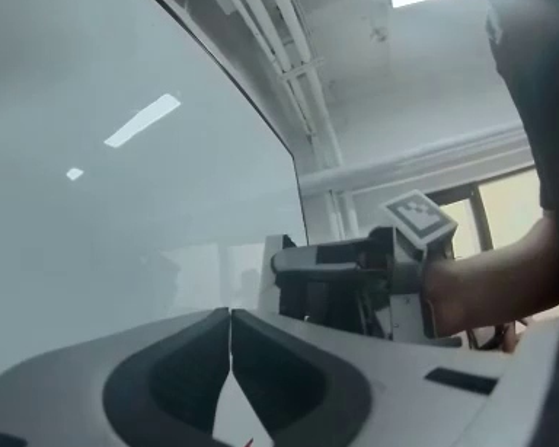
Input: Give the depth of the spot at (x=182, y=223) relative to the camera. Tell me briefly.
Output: It's roughly 25.3 centimeters from the lens.
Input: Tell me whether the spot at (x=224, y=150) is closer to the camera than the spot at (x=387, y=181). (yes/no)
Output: yes
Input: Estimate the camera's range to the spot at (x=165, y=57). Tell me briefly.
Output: Estimated at 25.8 centimeters.
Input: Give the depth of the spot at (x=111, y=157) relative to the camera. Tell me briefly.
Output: The depth is 16.5 centimeters.
